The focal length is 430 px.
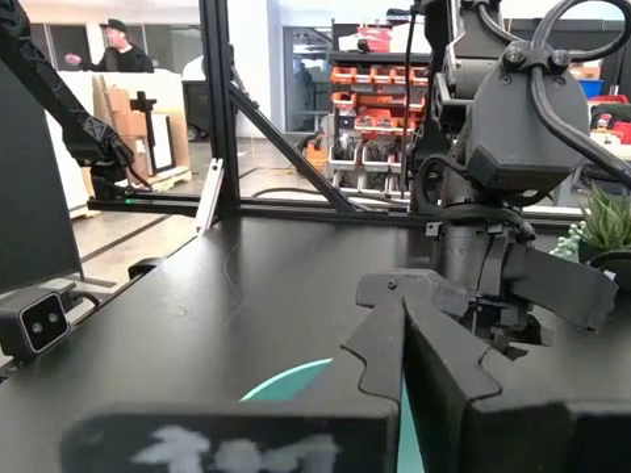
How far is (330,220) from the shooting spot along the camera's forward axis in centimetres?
75.5

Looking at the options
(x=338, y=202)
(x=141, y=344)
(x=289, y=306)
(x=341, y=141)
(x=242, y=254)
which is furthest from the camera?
(x=341, y=141)

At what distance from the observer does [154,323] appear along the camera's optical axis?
45.3 centimetres

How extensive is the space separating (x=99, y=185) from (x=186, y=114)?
3.07 metres

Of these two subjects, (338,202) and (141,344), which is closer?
(141,344)

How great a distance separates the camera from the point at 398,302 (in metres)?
0.10

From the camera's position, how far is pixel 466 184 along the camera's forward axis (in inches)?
10.91

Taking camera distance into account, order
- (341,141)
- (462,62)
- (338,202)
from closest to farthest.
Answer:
(462,62) < (338,202) < (341,141)

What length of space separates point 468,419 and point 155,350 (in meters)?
0.40

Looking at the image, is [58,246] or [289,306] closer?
[289,306]

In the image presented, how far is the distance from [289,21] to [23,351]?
15.478ft

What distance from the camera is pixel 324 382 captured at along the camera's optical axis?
6.2 centimetres

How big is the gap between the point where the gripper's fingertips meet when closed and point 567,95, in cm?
18.5

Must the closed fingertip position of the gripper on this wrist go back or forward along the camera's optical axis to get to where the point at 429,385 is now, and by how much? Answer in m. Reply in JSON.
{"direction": "back", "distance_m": 0.032}

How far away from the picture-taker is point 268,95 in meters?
4.68

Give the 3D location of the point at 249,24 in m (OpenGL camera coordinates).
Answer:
(-0.686, 2.229, -4.539)

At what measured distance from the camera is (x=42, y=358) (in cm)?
40.4

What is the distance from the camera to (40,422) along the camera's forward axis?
0.33 metres

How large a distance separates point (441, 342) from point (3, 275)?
266.0 cm

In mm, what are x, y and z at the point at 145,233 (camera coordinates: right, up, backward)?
(-1260, 24, -3305)

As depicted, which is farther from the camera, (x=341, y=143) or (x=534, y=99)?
(x=341, y=143)

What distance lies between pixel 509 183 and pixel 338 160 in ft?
7.24

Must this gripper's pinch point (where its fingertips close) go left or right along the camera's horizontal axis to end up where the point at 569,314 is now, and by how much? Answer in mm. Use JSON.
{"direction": "right", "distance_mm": 127}

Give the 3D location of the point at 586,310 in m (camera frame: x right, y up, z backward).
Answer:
(0.155, -0.043, -0.227)

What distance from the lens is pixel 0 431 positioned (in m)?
0.32

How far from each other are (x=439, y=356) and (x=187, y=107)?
3.95m

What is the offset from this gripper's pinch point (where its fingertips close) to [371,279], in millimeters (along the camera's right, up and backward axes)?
(11, -6, -137)
